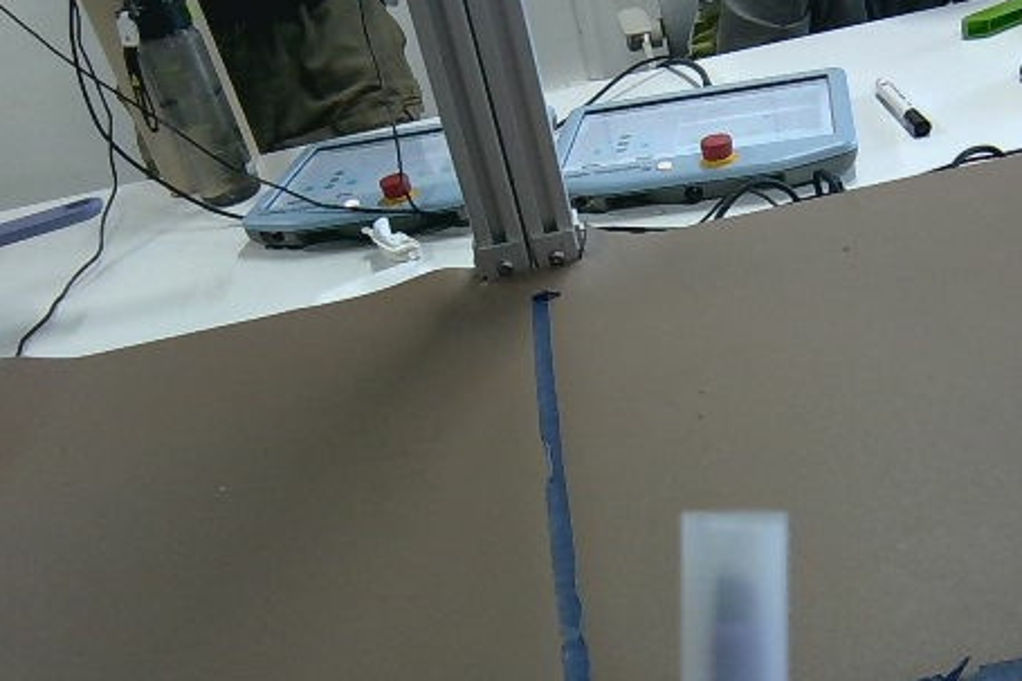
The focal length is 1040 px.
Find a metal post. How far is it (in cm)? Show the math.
Position in the image: (479, 70)
Edge pixels: (431, 88), (535, 61)
Apparent size = √((535 − 431)² + (88 − 61)²) = 107 px
Real size ≈ 6.1 cm
Distance from the camera = focal length × real size ÷ apparent size = 1040 × 6.1 ÷ 107 = 59.3 cm
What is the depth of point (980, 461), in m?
0.447
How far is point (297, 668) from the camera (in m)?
0.416
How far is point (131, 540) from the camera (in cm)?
50.6
